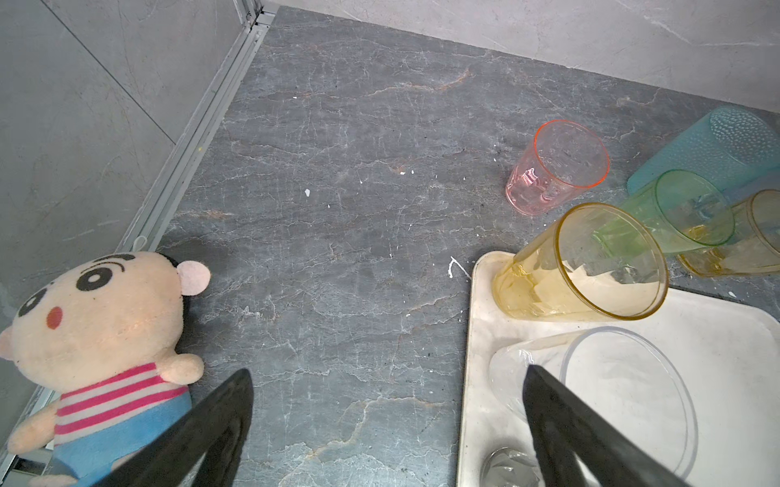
Question: Along the line the hand is pointing, how far ahead of the fingertips does the plush toy lie (centimeters)? Leave out the unit.
Answer: 8.8

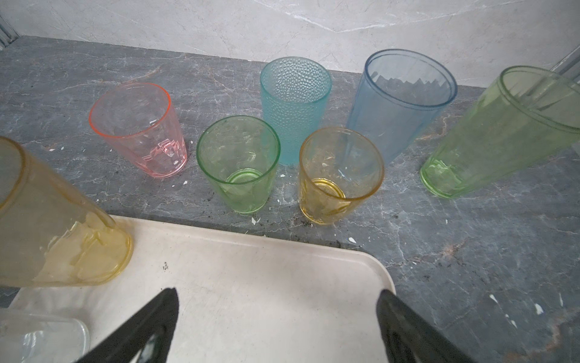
Question: Along the line the hand is pointing, how far ahead of the fingertips does the tray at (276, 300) lie (centimeters)? Leave out the unit.
Answer: 7.9

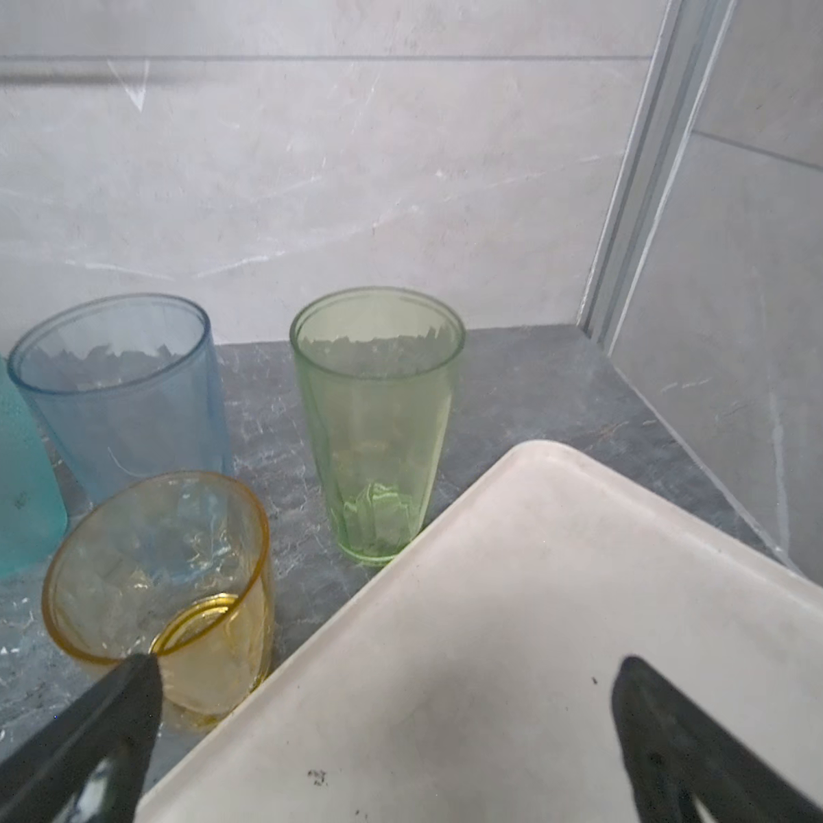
Question: Along the line the hand is pointing, how far ahead of the fingertips does the tray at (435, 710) lie (centimeters)? Leave out the unit.
Answer: 7.9

